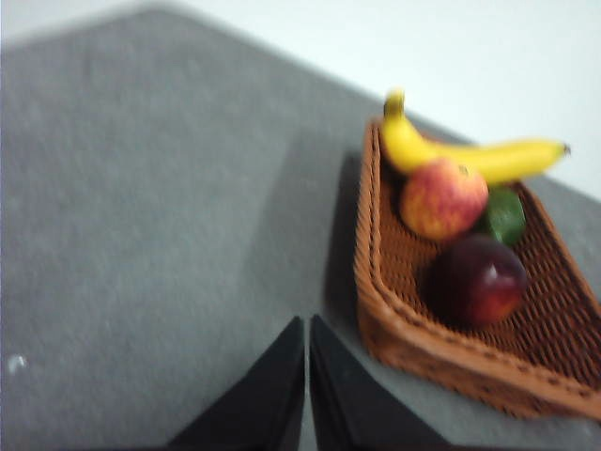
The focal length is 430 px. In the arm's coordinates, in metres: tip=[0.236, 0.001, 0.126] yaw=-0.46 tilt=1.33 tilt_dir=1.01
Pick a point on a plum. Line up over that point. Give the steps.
Plum: pixel (477, 278)
Spot straight below the gripper: below the picture
Gap right in the picture ≈ 0.135 m
Gap up in the picture ≈ 0.120 m
Picture right, in the arm's axes = (cos(yaw), sin(yaw)) = (cos(-0.46), sin(-0.46)) = (0.896, -0.444)
Picture up, in the arm's axes = (-sin(yaw), cos(yaw)) = (0.444, 0.896)
Move = gap right * picture right + gap up * picture up = 0.135 * (0.896, -0.444) + 0.120 * (0.444, 0.896) = (0.174, 0.048) m
Goal = tip + move = (0.236, 0.001) + (0.174, 0.048) = (0.410, 0.049) m
Length of the move = sqrt(0.174^2 + 0.048^2) = 0.180 m
Lined up already (within 0.02 m)? 0.180 >= 0.02, so no
